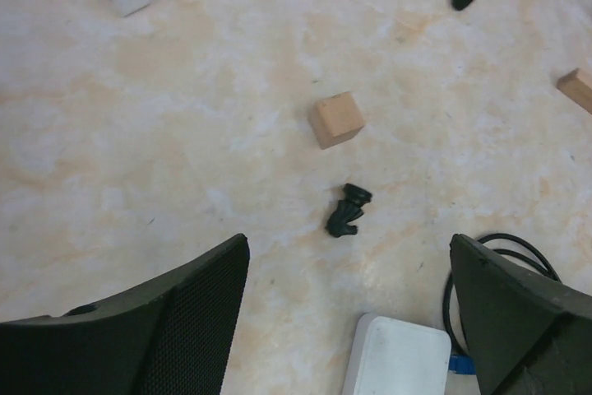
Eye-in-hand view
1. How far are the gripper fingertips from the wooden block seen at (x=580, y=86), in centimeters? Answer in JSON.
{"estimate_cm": 36.4}
